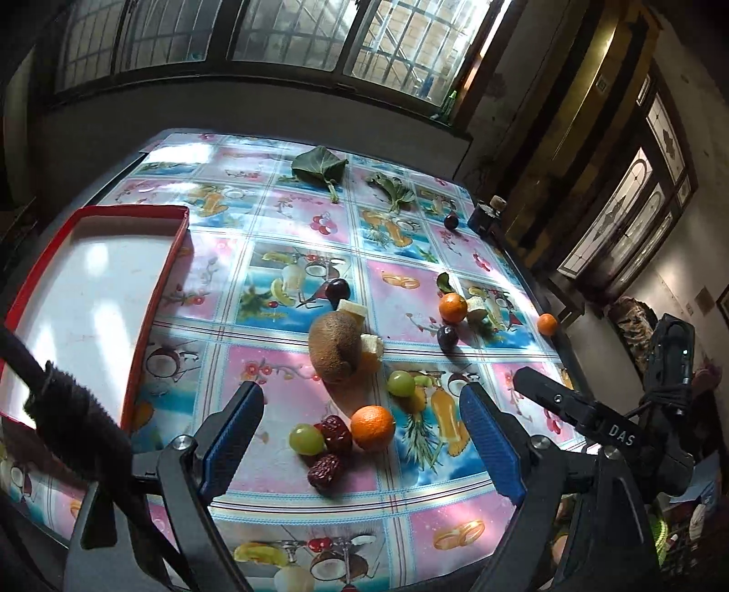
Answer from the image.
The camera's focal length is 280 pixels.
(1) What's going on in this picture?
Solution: A two-fingered gripper is held above a table with a bright printed cloth, where small fruits, green leaves and a tray are laid out near barred windows.
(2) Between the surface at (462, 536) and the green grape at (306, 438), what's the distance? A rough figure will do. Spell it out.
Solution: Sixteen centimetres
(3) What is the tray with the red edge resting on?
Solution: It is resting on the cloth-covered table.
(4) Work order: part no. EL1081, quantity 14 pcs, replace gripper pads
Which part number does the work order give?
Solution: EL1081
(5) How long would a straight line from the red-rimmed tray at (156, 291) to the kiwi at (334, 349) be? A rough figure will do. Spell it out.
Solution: Seventeen centimetres
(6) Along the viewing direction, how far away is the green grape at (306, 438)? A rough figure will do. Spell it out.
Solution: Eighteen centimetres
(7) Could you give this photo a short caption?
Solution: A gripper reaches over a colorful table scattered with fruit and leaves.
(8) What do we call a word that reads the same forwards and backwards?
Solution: It is called a palindrome.
